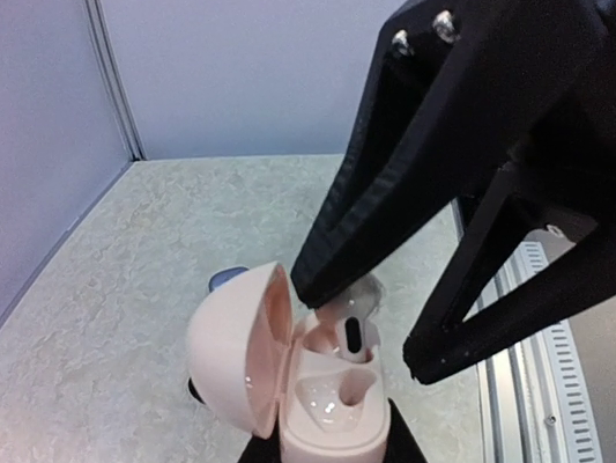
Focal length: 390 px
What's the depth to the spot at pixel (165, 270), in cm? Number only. 57.4
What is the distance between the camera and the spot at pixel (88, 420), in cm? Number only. 38.5
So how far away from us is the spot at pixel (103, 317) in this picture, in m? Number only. 0.512
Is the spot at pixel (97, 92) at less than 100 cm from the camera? Yes.
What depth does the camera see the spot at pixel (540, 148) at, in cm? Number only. 10.3
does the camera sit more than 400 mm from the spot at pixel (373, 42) Yes.
